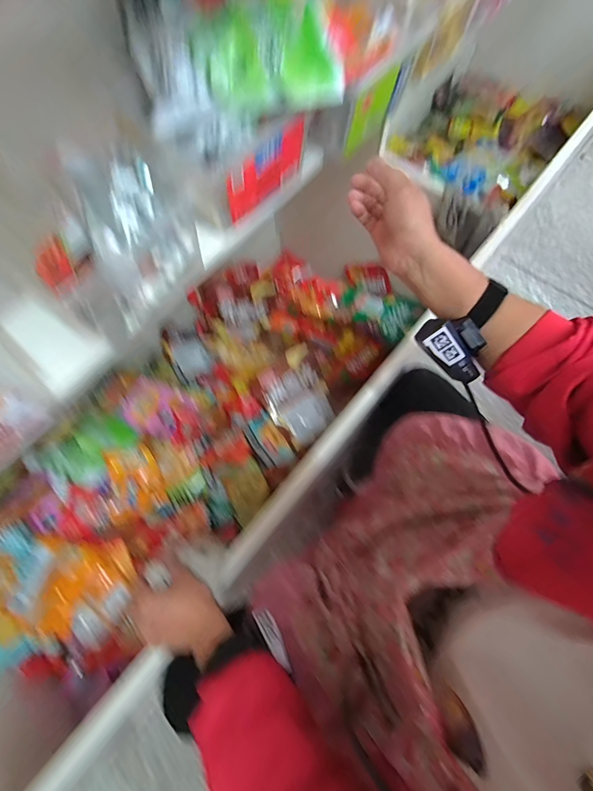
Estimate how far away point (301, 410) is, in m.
0.840
